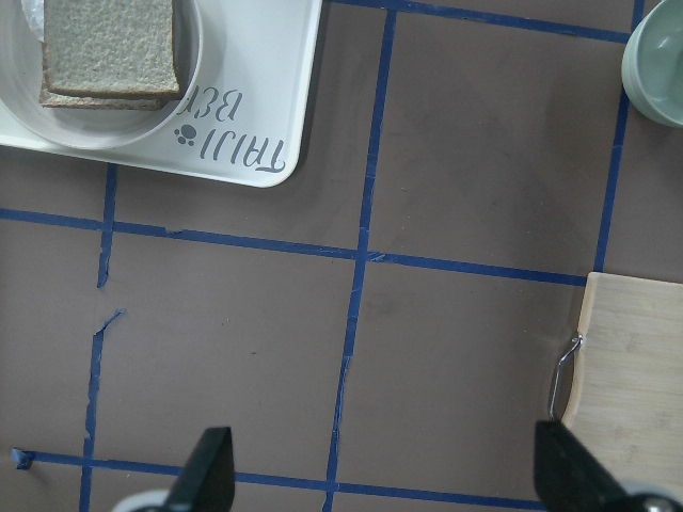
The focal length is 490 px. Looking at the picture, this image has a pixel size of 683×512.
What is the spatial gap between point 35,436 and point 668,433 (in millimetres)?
629

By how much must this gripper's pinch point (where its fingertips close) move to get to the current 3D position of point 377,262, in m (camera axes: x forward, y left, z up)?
(0.324, -0.018, 0.050)

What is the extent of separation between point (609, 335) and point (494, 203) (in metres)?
0.17

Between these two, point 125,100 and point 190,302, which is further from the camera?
point 190,302

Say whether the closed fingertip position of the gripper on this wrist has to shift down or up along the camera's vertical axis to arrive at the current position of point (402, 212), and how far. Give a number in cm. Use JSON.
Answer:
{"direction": "up", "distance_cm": 9.9}

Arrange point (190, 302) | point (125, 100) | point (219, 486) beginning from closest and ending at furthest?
point (219, 486) < point (125, 100) < point (190, 302)

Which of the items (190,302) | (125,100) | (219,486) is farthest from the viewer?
(190,302)

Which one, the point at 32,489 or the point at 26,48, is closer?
the point at 26,48

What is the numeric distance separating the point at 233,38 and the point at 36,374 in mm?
374

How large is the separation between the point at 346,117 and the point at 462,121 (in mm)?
112

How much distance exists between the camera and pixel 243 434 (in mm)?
493

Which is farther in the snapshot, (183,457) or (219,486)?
(183,457)

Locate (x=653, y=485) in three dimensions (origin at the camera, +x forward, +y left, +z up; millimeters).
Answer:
(495, -309, -236)

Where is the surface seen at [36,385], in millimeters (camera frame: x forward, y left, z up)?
(479, 303, -130)

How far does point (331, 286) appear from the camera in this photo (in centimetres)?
48.4

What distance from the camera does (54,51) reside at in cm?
40.7

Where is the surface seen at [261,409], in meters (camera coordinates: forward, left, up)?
(0.492, 0.086, -0.156)

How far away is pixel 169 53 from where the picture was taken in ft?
1.40

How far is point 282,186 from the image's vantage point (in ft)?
1.55

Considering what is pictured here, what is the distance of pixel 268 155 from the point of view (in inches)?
18.49

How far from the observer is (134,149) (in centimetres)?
46.6

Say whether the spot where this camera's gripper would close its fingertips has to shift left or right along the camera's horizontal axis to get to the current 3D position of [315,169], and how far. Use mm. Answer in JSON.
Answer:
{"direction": "left", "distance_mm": 42}

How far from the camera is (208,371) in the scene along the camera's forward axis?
1.592ft

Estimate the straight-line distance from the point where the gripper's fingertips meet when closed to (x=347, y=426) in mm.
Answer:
357

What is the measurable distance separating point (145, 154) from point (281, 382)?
256mm

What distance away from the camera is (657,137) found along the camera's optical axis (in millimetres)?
481

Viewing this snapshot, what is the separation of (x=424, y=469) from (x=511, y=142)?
1.116 feet
